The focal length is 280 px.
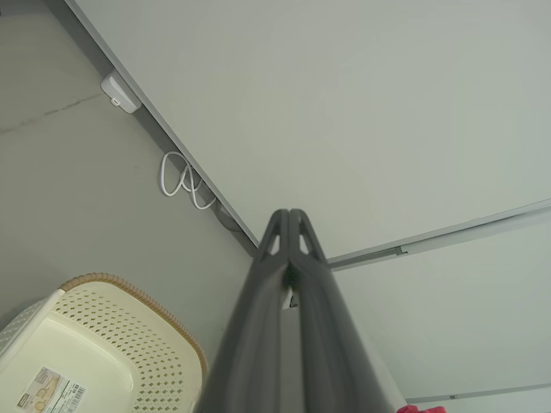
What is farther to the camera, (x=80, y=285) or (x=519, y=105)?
(x=519, y=105)

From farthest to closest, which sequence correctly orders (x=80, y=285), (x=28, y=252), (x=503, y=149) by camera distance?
(x=503, y=149), (x=28, y=252), (x=80, y=285)

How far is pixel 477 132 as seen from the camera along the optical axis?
60.8 centimetres

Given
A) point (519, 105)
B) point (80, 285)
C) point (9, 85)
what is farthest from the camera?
point (519, 105)

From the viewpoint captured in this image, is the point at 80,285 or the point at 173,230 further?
the point at 173,230

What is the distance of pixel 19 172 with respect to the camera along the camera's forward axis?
480 mm

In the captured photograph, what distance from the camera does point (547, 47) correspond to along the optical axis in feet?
1.582

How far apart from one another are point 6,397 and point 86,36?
73.9 cm

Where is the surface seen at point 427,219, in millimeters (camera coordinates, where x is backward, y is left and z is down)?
(-782, -443, 39)

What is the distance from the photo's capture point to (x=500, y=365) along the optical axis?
1157 millimetres

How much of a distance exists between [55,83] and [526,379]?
2.047 m

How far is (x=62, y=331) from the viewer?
1.481ft

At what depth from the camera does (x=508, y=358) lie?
1121 millimetres

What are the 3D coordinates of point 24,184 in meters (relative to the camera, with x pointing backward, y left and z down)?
(-0.482, 0.419, -0.037)

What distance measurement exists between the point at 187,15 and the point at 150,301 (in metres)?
0.550

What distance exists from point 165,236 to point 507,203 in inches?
35.59

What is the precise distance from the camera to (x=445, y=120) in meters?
0.607

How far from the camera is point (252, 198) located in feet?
2.722

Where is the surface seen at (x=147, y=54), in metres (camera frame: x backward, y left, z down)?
(-0.628, 0.284, -0.340)

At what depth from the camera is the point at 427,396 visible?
4.686ft

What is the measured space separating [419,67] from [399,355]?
1213mm

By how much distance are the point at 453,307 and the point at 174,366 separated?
957 mm

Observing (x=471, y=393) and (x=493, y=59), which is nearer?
(x=493, y=59)
